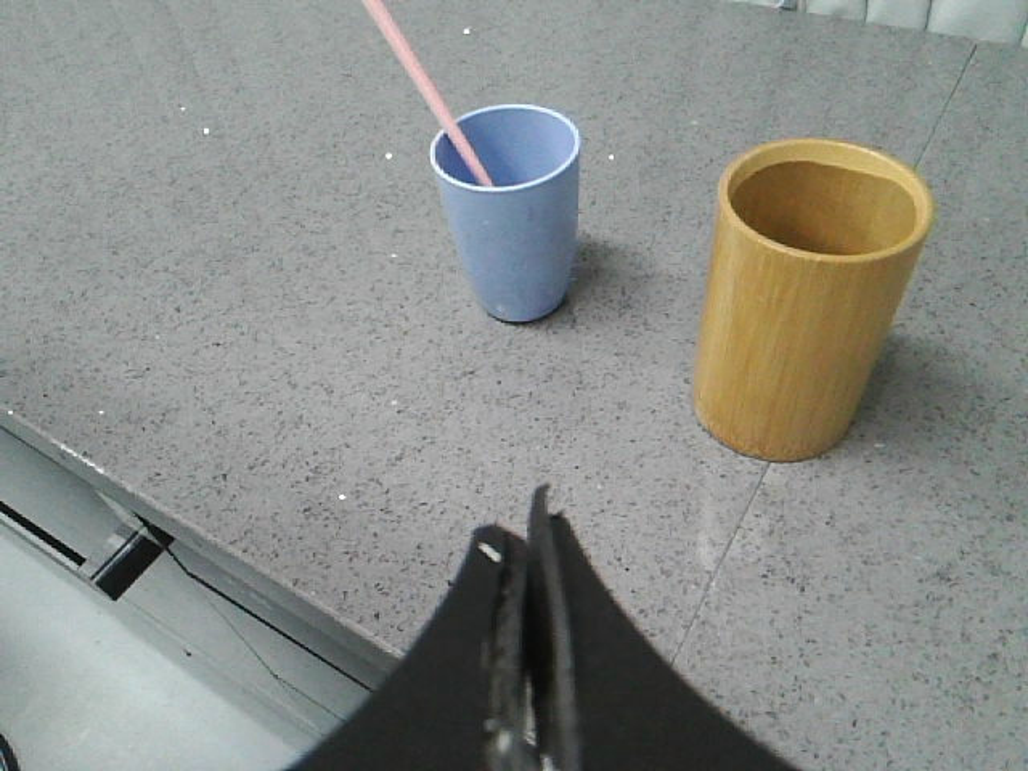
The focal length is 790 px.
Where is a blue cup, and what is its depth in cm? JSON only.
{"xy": [516, 228], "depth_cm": 40.4}
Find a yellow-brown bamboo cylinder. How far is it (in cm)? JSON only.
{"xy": [823, 217], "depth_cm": 36.4}
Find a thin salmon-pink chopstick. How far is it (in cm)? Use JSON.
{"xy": [412, 68], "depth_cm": 40.5}
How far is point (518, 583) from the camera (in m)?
0.094
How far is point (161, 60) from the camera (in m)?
0.754
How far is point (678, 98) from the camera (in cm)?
62.6
